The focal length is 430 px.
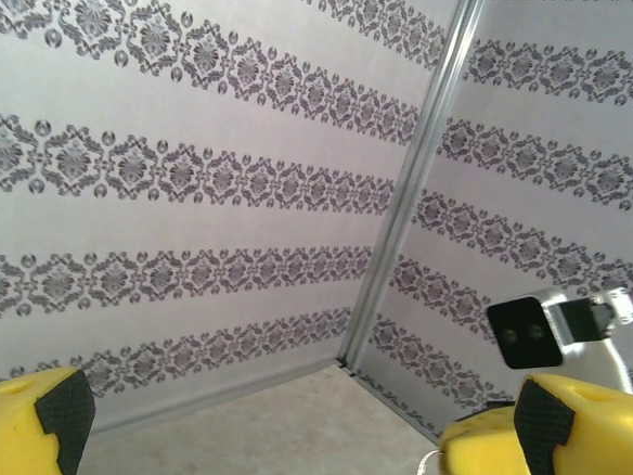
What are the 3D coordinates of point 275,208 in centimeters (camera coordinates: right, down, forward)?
(-6.0, -4.2, 62.8)

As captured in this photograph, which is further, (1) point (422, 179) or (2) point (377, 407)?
(1) point (422, 179)

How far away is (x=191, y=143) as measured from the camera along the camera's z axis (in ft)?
1.62

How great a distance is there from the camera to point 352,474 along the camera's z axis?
0.59m

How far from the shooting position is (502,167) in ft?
2.34

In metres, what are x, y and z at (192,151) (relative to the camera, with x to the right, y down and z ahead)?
(-0.147, -0.102, 0.499)

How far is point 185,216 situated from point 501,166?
51.2cm

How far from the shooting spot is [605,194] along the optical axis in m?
0.62

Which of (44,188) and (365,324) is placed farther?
(365,324)

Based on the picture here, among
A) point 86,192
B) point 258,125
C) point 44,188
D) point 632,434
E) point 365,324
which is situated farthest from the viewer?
point 365,324

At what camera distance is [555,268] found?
2.165 ft

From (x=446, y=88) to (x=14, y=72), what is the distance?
64.5 cm

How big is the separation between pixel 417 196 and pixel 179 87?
1.638 ft

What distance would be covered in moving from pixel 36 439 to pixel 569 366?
0.837ft

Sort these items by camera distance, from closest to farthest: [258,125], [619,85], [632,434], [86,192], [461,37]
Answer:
[632,434]
[86,192]
[258,125]
[619,85]
[461,37]

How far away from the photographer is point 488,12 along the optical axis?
0.72 m

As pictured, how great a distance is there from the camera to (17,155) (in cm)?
37.6

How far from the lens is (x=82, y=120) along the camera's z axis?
404 millimetres

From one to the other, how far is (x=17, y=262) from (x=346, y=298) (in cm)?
57.6

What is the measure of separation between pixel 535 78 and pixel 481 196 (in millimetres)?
199

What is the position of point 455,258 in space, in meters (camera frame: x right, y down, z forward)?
(0.247, 0.038, 0.768)

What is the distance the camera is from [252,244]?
0.62m
